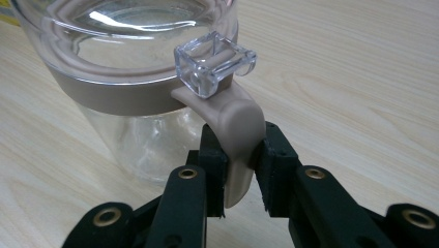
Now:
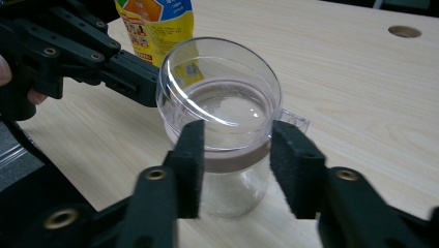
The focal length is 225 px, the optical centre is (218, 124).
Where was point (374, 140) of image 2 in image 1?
[265, 89]
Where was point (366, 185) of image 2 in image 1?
on the gripper
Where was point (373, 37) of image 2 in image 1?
out of view
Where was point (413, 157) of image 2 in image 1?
[303, 108]
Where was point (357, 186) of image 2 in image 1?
on the gripper
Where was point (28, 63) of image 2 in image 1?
out of view
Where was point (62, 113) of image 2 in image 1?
out of view
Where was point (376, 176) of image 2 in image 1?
hidden
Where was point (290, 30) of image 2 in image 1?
out of view
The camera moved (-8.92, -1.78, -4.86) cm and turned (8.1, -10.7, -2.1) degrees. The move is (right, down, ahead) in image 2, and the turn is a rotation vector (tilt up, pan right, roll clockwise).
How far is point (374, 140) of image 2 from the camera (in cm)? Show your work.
Match in image 1: (265, 89)
Lens distortion: small
With the camera's turn undone = (265, 89) rotated by (-8.1, 10.7, 2.1) degrees = (311, 123)
Shift in x = 311 − 374 = -63 px
Pixels from centre = 311 − 218 = 93 px
Depth = (focal length × move right − pixels from centre × move ahead) / shift = (225 × (-8.92) − 93 × (-4.86)) / (-63) = (-2007 − (-451.98)) / (-63) = -1555.02 / (-63) = 24.7 cm
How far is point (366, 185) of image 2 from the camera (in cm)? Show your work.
Match in image 1: it moves with the camera, so can't triangulate
Depth by eye ≈ 6.6 cm
